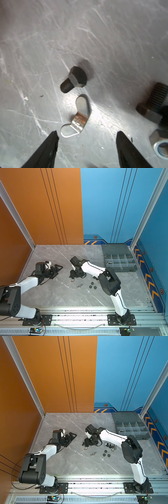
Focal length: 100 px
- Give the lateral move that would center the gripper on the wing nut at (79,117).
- Left 0.3 inches
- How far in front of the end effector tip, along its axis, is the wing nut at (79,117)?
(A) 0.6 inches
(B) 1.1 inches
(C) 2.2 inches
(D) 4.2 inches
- B
